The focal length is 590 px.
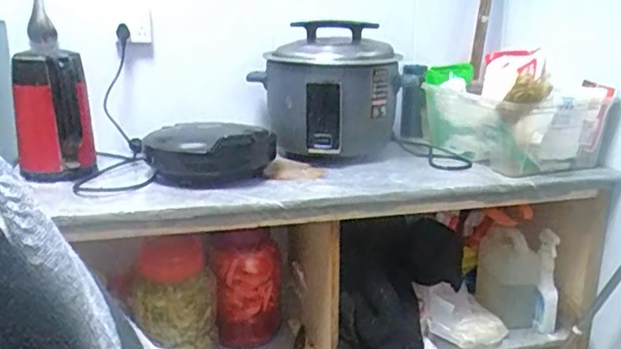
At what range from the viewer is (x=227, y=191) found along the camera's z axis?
112.6 centimetres

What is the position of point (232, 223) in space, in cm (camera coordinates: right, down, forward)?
(-14.5, 9.2, 108.9)

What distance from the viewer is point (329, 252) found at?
1239 millimetres

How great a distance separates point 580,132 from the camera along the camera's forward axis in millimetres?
1264

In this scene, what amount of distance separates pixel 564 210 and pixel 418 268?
0.347m

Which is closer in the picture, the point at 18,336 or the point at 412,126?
the point at 18,336

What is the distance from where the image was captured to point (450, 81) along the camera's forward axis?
1410 mm

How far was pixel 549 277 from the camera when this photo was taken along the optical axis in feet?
4.458

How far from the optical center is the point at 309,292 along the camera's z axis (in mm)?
1367

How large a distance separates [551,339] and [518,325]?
0.083 metres

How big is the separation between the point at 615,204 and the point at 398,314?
0.494 metres

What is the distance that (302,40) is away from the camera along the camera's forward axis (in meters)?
1.431

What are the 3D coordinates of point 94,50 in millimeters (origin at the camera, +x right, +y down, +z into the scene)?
(-531, -305, 1437)

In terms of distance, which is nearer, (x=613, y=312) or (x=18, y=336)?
(x=18, y=336)

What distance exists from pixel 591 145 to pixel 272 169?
69.3cm

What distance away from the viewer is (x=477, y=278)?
1496 mm

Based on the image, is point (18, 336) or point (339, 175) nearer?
point (18, 336)

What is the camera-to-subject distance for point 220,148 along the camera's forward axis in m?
1.150

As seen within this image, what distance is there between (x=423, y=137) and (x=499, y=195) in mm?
367

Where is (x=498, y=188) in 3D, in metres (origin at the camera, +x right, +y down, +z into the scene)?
(0.376, 0.028, 1.174)

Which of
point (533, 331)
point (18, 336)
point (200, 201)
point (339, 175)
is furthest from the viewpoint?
point (533, 331)

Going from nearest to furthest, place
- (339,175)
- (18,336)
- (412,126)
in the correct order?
(18,336) < (339,175) < (412,126)

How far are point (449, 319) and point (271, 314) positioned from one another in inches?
16.10
